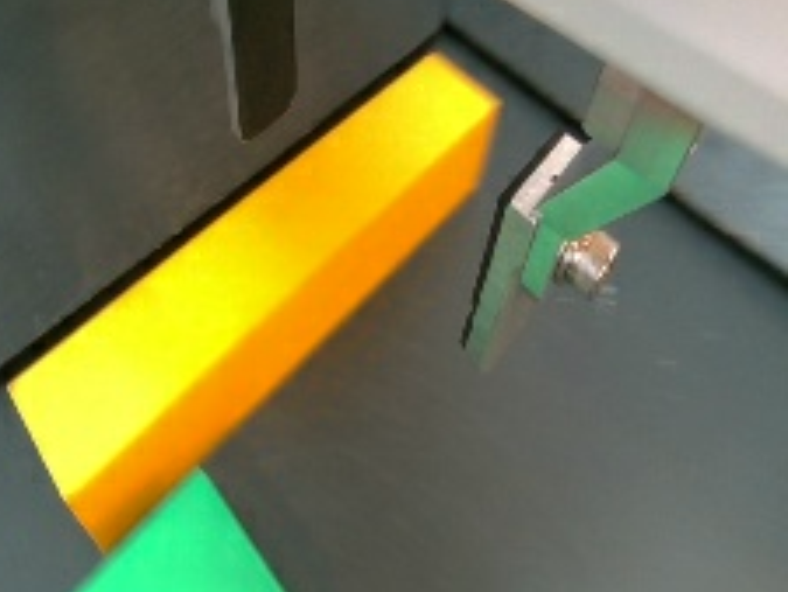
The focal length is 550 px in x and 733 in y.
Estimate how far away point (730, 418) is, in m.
0.211
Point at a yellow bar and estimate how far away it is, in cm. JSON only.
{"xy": [152, 387], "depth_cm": 16.7}
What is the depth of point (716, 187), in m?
0.250
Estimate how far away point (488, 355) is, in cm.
14.0
